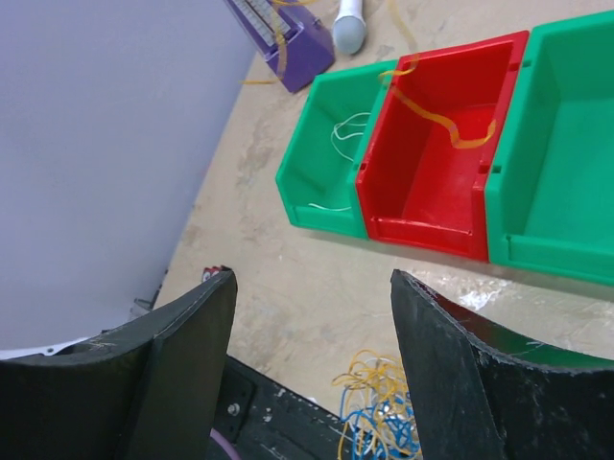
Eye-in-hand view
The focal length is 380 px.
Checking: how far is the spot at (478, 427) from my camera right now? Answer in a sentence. Along the camera's viewing axis, the spot at (478, 427) is 7.0 cm out.
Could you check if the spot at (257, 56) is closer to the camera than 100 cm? Yes
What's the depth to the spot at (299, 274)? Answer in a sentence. From the viewpoint of this photo, the spot at (299, 274) is 46.9 cm away.
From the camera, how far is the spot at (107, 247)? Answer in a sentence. The spot at (107, 247) appears at a camera distance of 67.1 cm.
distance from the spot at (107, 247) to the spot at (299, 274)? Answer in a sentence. Taking depth into account, the spot at (107, 247) and the spot at (299, 274) are 40.6 cm apart.
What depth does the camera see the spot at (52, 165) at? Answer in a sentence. The camera is separated from the spot at (52, 165) by 60.2 cm.
